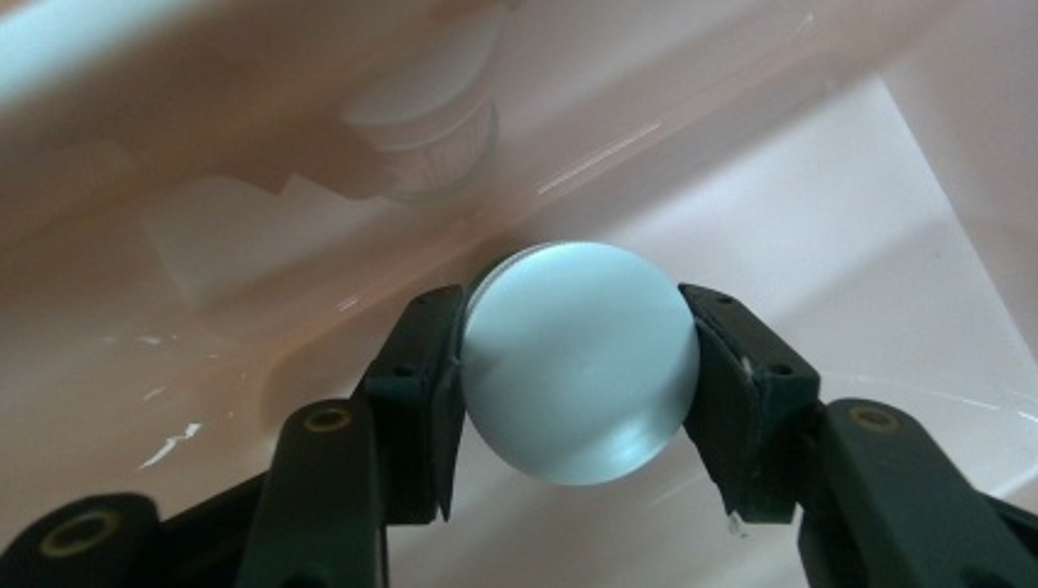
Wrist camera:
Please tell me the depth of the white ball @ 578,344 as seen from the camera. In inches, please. 3.5
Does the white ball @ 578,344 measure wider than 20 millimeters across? yep
